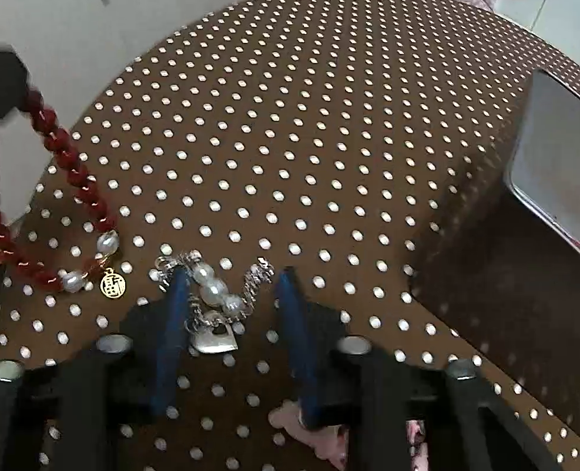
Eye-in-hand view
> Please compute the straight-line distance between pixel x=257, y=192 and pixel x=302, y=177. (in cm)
About 2.2 centimetres.
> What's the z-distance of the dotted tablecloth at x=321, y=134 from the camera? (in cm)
About 17.8 centimetres.
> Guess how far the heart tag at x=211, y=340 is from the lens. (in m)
About 0.122 metres.
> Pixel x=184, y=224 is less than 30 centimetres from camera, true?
Yes.
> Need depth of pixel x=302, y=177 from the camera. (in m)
About 0.163 metres.
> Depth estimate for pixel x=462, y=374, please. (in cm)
About 7.5 centimetres.
